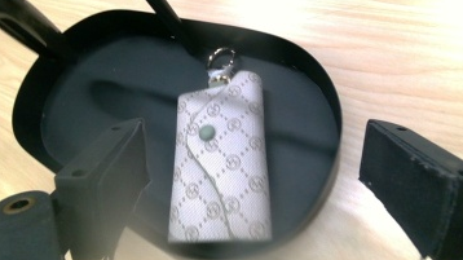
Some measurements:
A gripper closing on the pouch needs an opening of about 0.058 m.
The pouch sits 0.165 m from the camera.
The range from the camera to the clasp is 0.234 m.
